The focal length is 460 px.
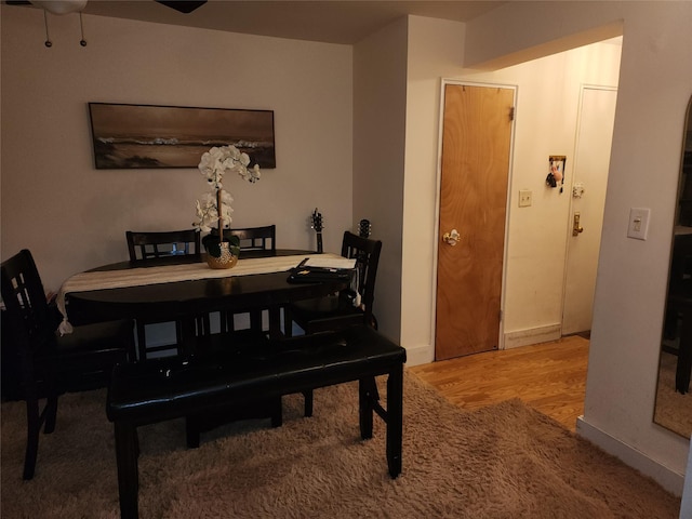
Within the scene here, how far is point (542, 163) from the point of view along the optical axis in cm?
344

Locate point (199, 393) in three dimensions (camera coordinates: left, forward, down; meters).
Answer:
(0.54, 1.69, 0.49)

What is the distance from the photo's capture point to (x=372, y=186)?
3.48 metres

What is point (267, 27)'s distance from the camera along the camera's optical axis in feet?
10.2

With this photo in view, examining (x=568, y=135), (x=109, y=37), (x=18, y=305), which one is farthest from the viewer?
(x=568, y=135)

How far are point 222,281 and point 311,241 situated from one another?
149cm

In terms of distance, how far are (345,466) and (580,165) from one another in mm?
2886

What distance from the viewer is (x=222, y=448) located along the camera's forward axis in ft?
7.54

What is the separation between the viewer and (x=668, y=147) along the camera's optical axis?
1888 mm

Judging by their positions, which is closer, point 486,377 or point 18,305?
point 18,305

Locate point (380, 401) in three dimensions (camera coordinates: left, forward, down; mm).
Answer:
(-204, 2770, 853)

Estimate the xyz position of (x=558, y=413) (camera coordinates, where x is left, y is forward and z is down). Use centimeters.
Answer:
(-123, 268, 89)

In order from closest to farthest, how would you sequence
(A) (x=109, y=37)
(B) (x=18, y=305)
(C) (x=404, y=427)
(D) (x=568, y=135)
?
(B) (x=18, y=305), (C) (x=404, y=427), (A) (x=109, y=37), (D) (x=568, y=135)

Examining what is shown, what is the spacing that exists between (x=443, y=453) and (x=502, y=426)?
0.44 metres

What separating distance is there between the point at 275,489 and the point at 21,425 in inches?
59.6

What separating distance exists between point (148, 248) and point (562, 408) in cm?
293

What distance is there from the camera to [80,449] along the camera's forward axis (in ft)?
7.51

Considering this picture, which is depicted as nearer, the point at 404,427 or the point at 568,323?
the point at 404,427

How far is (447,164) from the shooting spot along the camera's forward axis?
10.3ft

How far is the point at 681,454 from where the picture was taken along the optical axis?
1.94 metres

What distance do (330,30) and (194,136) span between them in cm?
120

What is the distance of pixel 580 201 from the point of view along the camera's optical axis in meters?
3.67

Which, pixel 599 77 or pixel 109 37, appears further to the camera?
pixel 599 77
